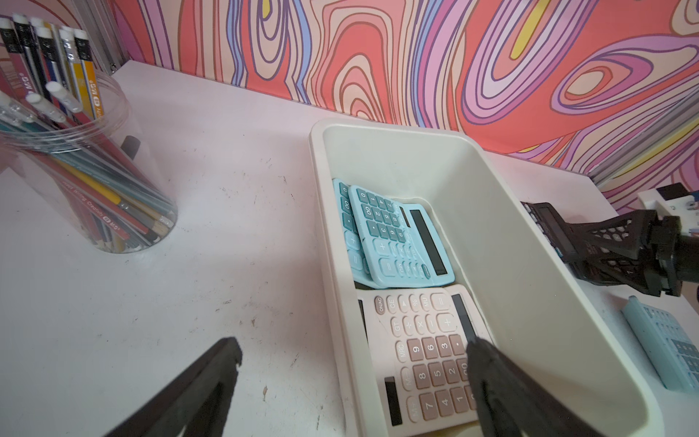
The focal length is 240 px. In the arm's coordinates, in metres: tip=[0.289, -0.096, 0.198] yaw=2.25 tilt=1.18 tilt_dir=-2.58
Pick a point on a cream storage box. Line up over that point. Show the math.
Cream storage box: at (502, 211)
Going straight down, the gripper lands at: (298, 399)
Gap right in the image ≈ 0.189 m
Gap up in the image ≈ 0.152 m
Image right, in the arm's axes = (cos(yaw), sin(yaw)) = (cos(2.25), sin(2.25)) = (-0.628, 0.778)
Image up, in the arm's axes = (-sin(yaw), cos(yaw)) = (-0.778, -0.628)
Move = gap right * image right + gap up * image up = 0.189 * (-0.628, 0.778) + 0.152 * (-0.778, -0.628) = (-0.237, 0.052) m
New position = tip + move = (0.289, -0.096) + (-0.237, 0.052) = (0.052, -0.044) m
Length of the move = sqrt((-0.237)^2 + 0.052^2) = 0.243 m
Lined up already (within 0.02 m)? 0.243 >= 0.02, so no
